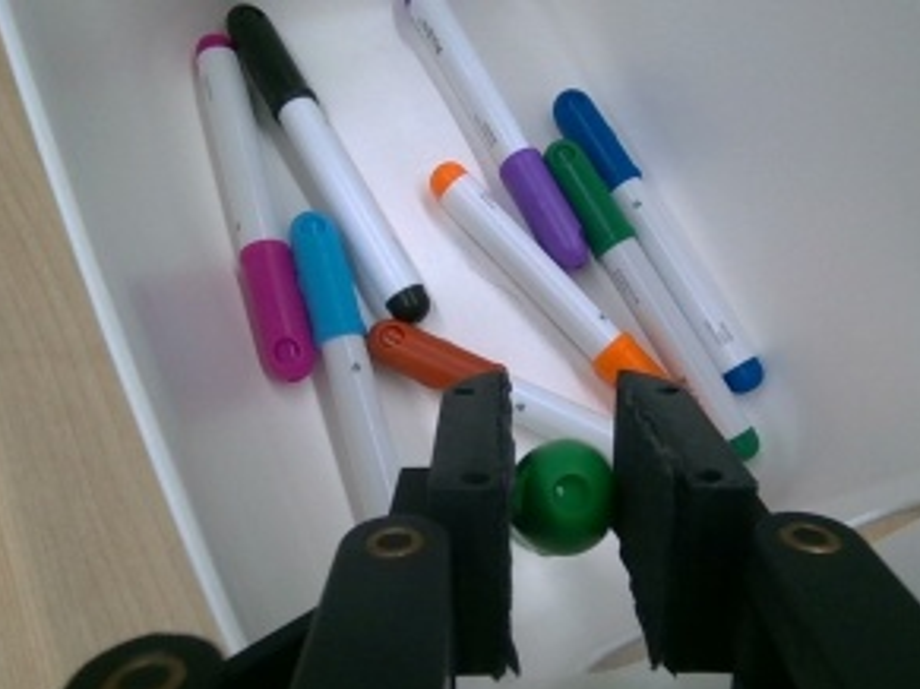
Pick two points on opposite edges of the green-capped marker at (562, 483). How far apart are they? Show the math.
True span: about 1.6 cm
Edges: (562, 440), (562, 554)
Apparent span = 554 - 440 = 114 px
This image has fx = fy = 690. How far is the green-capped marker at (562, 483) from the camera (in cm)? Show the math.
Distance from the camera = focal length * true span / apparent span = 690 * 1.6 / 114 = 9.7 cm
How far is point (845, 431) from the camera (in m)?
0.225
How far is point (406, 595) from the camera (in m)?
0.062
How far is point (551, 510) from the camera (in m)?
0.095
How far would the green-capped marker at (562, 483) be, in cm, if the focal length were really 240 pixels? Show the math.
Distance from the camera = focal length * true span / apparent span = 240 * 1.6 / 114 = 3.4 cm
